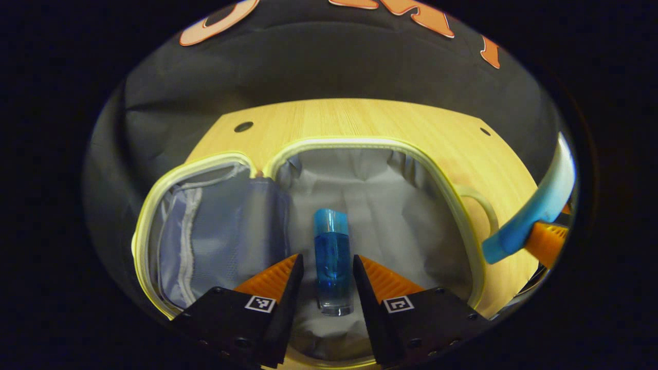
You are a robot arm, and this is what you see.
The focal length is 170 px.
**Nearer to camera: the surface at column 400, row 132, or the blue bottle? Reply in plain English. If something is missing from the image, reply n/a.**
The blue bottle sits closer.

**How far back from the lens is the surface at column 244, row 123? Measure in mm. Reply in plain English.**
394 mm.

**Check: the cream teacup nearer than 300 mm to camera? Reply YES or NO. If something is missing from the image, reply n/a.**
n/a

